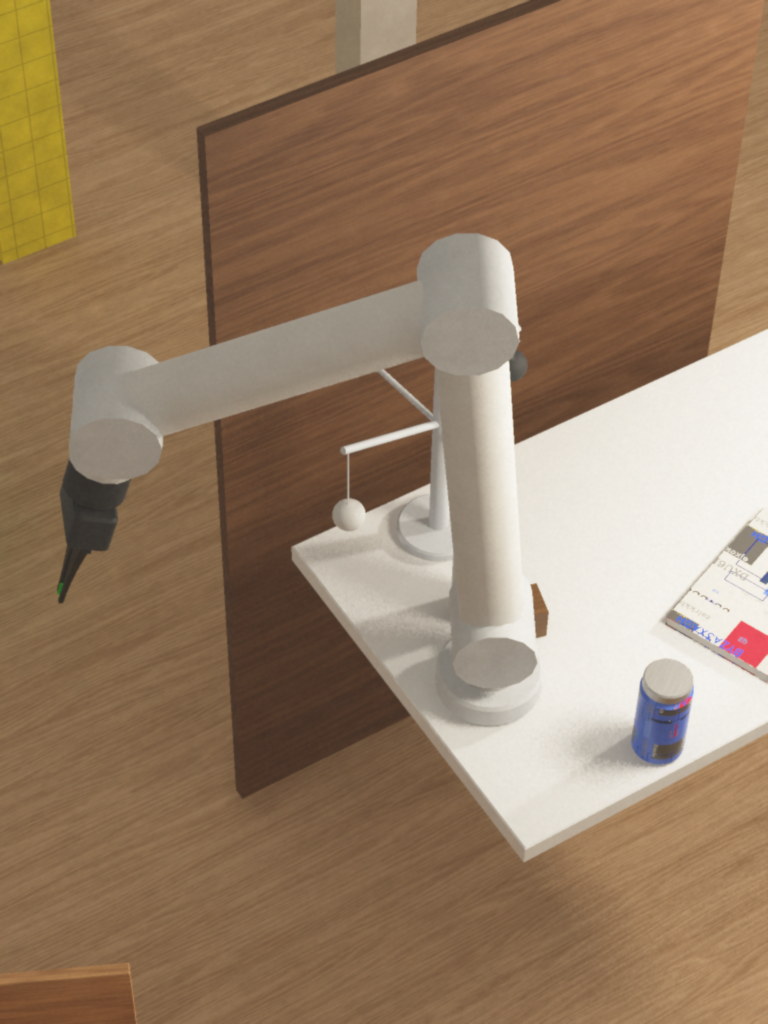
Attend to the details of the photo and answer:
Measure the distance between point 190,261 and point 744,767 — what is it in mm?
1468

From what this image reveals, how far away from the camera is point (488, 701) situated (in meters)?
2.897

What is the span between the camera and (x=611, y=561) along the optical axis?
3.087m

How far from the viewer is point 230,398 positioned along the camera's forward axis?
2.549m

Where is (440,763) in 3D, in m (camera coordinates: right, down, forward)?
(0.088, 0.394, 3.806)

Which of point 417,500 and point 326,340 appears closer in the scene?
point 326,340

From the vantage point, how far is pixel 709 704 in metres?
2.941

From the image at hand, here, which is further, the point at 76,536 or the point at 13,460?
the point at 13,460

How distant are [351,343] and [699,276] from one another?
1.121m

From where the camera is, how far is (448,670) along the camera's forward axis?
2926 millimetres

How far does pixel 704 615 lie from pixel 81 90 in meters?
2.324

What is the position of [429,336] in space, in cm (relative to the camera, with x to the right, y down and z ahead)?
(4.5, -17.5, 242.9)

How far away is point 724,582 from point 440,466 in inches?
15.22

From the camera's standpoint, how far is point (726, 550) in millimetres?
3080

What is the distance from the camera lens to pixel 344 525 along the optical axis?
2.916 metres

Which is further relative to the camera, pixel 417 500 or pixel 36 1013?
pixel 417 500

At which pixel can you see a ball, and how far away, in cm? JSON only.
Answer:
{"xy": [348, 515], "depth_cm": 291.1}

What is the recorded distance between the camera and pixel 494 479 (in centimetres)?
262.3
